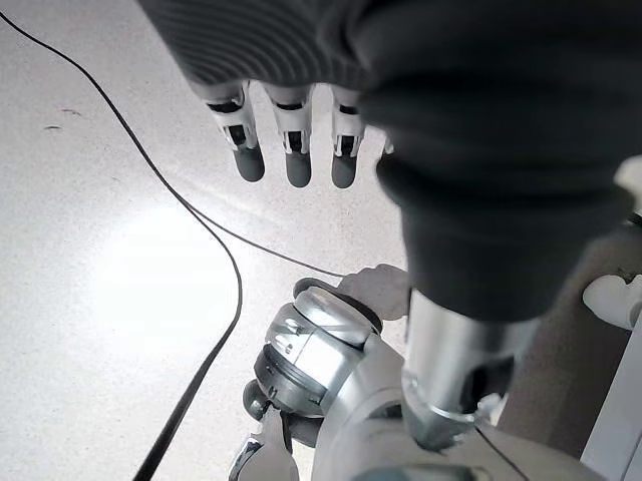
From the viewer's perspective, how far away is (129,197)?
0.626 m

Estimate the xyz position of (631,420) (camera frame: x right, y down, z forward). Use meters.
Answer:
(0.513, 0.259, 0.502)

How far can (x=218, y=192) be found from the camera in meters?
0.638

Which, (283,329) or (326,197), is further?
(326,197)

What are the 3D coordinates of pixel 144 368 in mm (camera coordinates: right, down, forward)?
(-346, 213, 621)

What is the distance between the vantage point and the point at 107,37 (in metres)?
0.629

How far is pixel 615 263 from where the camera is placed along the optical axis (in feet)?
2.261

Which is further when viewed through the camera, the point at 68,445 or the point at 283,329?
the point at 68,445

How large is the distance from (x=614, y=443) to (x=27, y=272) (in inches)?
43.79

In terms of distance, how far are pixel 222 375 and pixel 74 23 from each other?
2.528 ft

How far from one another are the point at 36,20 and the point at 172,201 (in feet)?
1.487

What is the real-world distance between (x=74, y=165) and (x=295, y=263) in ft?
1.576

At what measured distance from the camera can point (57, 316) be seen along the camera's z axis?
0.619m

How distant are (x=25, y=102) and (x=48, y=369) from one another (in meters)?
0.535

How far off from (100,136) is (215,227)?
28.6 centimetres

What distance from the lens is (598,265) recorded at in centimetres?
69.2

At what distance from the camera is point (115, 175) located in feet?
2.053

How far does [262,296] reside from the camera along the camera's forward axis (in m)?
0.639

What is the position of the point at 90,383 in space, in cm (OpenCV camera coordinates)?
(-45.2, 24.2, 61.8)

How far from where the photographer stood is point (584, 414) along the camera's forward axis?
67.3 cm
